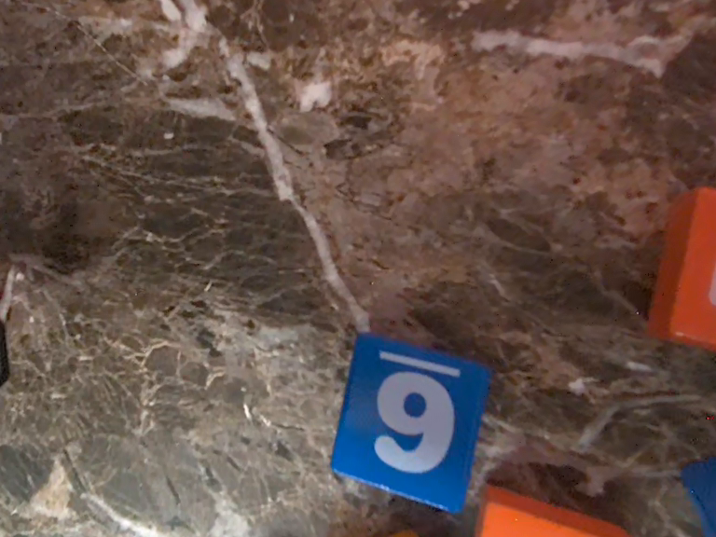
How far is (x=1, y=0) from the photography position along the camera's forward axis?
0.176m

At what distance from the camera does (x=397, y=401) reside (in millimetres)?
143

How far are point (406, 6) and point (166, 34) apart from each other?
0.066m

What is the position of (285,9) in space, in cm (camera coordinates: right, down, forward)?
(-2.0, -6.5, 16.6)

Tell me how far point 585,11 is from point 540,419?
9.0 centimetres

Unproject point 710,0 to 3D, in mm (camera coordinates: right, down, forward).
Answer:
(77, -57, 155)

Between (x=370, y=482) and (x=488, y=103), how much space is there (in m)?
0.088

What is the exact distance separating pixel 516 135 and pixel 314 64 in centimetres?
5.3

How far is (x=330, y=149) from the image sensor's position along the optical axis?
16.3 cm

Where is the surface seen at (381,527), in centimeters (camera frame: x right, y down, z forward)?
(0.4, 5.8, 15.8)

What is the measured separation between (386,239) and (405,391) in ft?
0.120

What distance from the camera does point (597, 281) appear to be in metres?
0.155

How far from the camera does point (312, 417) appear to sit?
161 millimetres

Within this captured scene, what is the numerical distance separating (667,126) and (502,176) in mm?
37

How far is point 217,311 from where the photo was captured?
165 millimetres

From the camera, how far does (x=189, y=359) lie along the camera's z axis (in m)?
0.165

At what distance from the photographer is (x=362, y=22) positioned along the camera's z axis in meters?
0.163

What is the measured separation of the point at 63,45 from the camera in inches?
6.82
